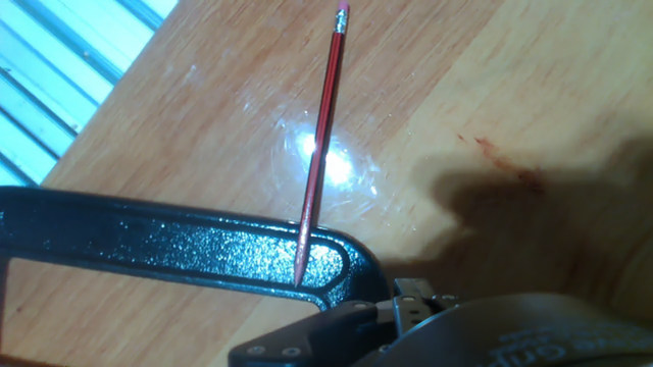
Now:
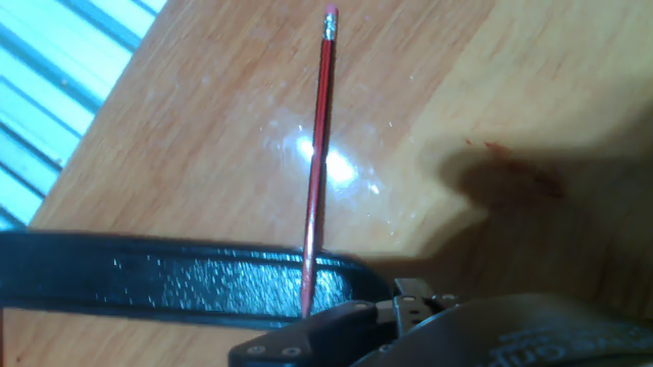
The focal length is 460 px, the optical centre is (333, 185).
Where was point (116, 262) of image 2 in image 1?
[123, 222]
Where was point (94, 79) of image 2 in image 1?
[116, 52]
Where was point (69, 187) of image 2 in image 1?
[84, 150]
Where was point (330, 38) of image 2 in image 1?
[340, 31]
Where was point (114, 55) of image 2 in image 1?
[136, 32]
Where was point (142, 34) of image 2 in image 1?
[164, 14]
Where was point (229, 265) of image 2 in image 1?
[229, 233]
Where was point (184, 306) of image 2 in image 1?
[183, 267]
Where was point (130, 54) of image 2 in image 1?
[151, 32]
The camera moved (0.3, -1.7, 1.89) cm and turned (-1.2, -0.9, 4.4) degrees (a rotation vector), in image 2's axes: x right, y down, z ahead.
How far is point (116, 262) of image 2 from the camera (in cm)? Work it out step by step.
Same point in image 1: (123, 222)
Lens distortion: small
Without the rotation = (123, 222) rotated by (1.2, 0.9, -4.4) degrees = (135, 228)
Shift in y = 228 − 262 = -34 px
Pixels from centre = 228 − 185 = 43 px
Depth = (focal length × move down − pixels from centre × move ahead) / shift = (460 × (-1.7) − 43 × 1.89) / (-34) = (-782 − 81.27) / (-34) = -863.27 / (-34) = 25.4 cm
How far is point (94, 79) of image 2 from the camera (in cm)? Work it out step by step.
Same point in image 1: (116, 52)
Lens distortion: small
Without the rotation = (116, 52) rotated by (1.2, 0.9, -4.4) degrees = (114, 59)
Shift in x = 114 − 94 = 20 px
Pixels from centre = 114 − 333 = -219 px
Depth = (focal length × move right − pixels from centre × move ahead) / shift = (460 × 0.3 − (-219) × 1.89) / 20 = (138 − (-413.91)) / 20 = 551.91 / 20 = 27.6 cm
